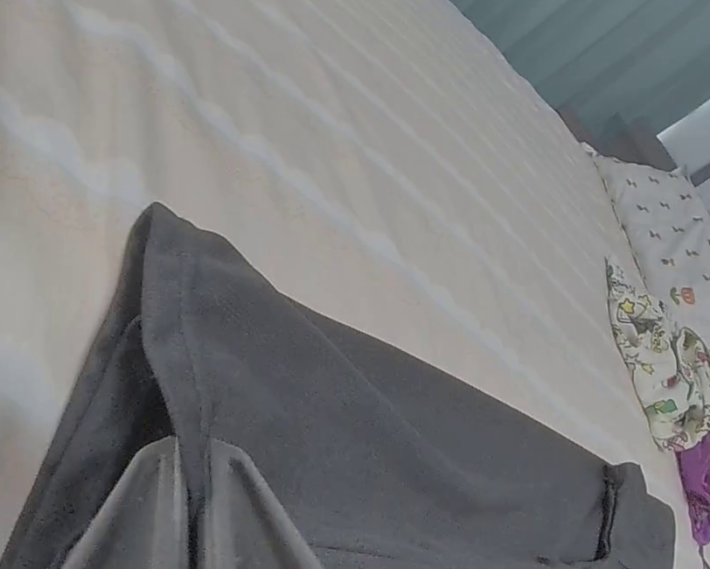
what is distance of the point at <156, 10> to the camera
19.7 cm

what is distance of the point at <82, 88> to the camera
14.5 cm

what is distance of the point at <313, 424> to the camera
16.0 cm

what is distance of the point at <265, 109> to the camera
23.4 cm

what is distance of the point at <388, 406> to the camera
19.5 cm

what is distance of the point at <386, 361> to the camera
20.8 cm

